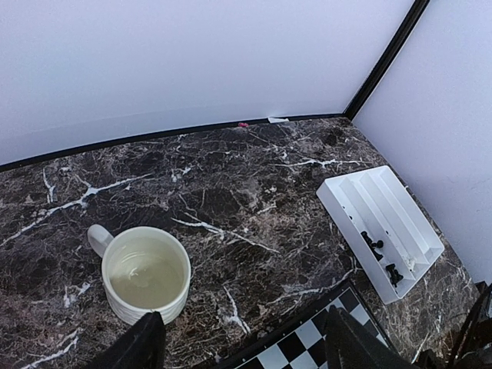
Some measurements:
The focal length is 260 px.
Operator: sideways move needed to align with the cream mug located at <146, 268>? Give it in centimetres. Leave out the unit. Use signs: + is right.
Robot: -11.5
Operator: What's the remaining forward stroke to the cream mug located at <146, 268>? Give it in centimetres. Leave out the unit.
Robot: 16.5
